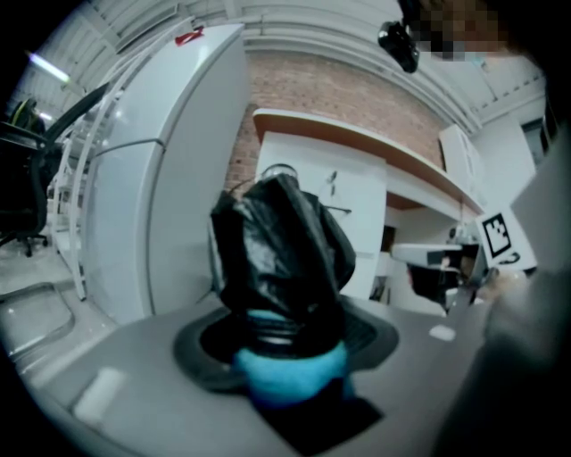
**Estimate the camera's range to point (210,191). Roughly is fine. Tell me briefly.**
Roughly 61 cm.

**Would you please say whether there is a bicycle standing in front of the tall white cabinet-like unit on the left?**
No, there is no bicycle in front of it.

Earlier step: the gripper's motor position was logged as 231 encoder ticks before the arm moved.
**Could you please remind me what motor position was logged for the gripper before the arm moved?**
231 encoder ticks

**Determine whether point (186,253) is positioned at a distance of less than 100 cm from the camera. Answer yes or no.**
yes

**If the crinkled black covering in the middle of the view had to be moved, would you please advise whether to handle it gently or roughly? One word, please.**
Gently

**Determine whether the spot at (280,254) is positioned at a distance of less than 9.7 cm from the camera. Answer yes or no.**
yes

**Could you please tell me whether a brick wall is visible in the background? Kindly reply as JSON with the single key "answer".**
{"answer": "yes"}

